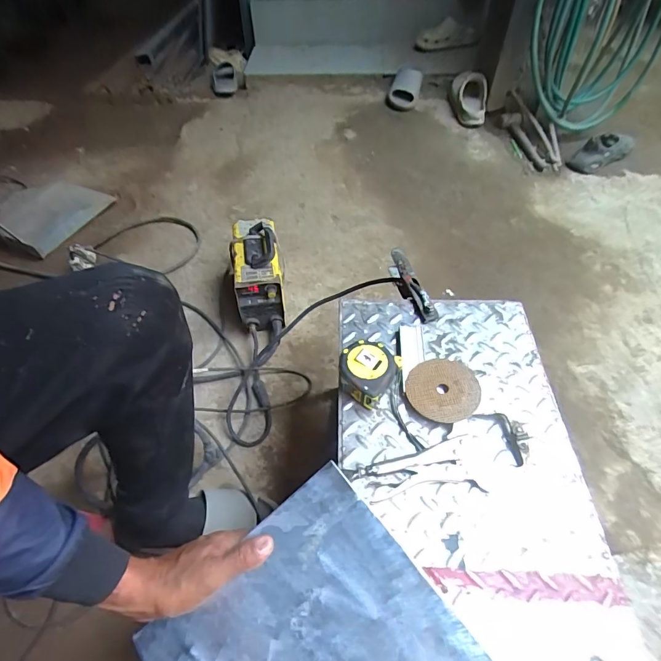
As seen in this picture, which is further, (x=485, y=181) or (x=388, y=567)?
(x=485, y=181)

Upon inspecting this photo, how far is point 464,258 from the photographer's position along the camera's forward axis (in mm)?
1136

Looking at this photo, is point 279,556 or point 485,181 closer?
point 279,556

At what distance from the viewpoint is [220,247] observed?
114.8 centimetres

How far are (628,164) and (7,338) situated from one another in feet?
6.170

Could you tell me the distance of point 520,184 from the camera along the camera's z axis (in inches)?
55.07

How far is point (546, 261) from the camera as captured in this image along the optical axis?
45.62 inches

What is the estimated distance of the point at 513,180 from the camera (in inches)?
55.51

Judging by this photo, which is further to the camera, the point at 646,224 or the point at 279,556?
the point at 646,224

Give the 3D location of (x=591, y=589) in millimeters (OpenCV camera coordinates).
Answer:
(274, 271, 428)

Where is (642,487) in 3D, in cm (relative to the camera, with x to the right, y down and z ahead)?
(60.0, 30.1, 78.4)

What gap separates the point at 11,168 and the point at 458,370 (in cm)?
162.9

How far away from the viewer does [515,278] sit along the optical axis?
111.3 centimetres

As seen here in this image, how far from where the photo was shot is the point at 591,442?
0.839 meters

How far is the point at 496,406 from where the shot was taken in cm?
54.8

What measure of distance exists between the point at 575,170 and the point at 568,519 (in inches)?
55.92

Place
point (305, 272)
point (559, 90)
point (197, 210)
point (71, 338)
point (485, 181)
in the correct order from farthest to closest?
point (559, 90)
point (485, 181)
point (197, 210)
point (305, 272)
point (71, 338)

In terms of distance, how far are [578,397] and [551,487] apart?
50.8cm

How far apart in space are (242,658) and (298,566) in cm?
8.9

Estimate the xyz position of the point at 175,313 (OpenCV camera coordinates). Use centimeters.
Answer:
(-15.8, -1.7, 41.6)

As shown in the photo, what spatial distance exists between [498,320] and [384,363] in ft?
0.734

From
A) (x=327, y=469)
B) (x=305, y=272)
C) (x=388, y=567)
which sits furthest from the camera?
(x=305, y=272)

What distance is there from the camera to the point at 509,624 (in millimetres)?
410
